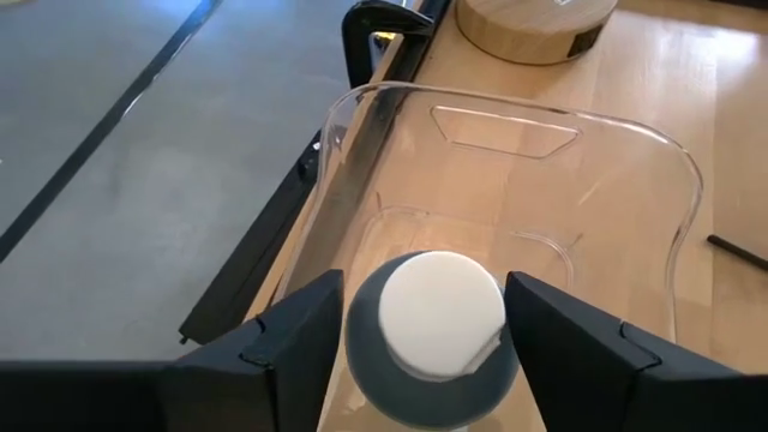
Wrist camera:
Input: Give me the range from the camera to the white cap.
Output: Its depth is about 9.0 cm.
Input: What width must the gripper clear to close on the white cap?
Output: 3.0 cm
